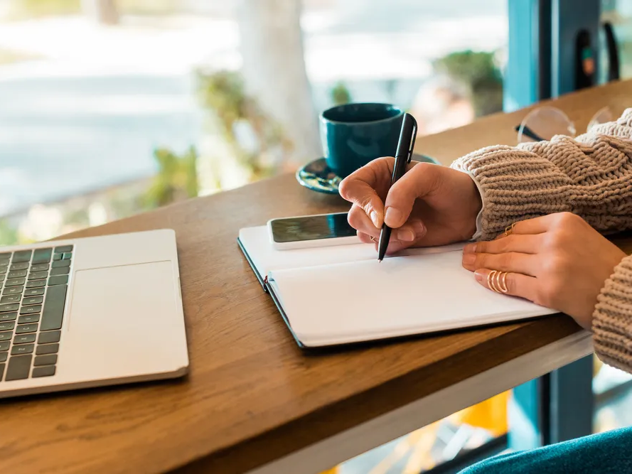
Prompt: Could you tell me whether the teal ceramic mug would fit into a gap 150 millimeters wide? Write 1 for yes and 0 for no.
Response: 1

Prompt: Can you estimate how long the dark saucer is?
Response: 151 millimeters

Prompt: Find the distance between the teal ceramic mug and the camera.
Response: 1042 millimeters

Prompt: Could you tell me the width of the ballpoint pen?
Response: 10 millimeters

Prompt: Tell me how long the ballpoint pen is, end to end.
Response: 134 millimeters

